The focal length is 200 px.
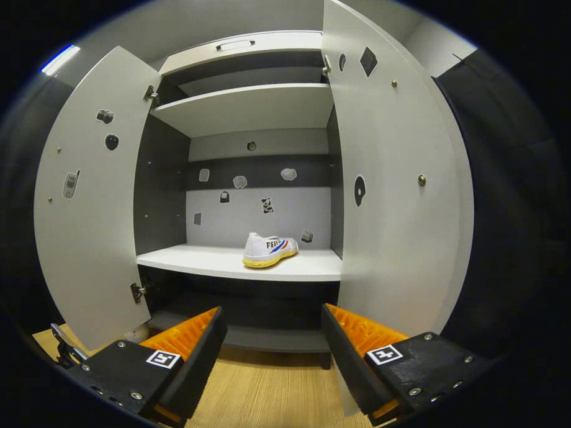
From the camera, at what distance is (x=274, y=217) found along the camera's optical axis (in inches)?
25.99

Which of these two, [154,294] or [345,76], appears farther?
[154,294]

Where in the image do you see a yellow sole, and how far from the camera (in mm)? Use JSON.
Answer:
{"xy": [259, 264], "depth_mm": 380}

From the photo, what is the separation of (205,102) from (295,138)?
1.112 ft

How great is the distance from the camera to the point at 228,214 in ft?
2.184

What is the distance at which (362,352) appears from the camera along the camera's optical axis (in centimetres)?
7.8

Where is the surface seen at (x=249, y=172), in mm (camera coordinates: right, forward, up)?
(-123, 658, 164)

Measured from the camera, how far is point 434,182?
0.338 ft

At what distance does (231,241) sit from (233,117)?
0.473 m

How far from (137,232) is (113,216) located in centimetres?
10.9

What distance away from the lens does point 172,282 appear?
53.6 centimetres

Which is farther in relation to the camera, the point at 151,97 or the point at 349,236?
the point at 151,97

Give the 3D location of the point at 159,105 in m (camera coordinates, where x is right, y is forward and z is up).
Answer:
(-0.380, 0.430, 0.390)

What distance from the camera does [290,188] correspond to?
0.655 meters

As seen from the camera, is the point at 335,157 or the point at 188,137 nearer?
the point at 335,157

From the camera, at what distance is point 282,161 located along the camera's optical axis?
2.145ft

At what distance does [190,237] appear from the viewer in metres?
0.674

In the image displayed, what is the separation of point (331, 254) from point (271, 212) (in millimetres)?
254
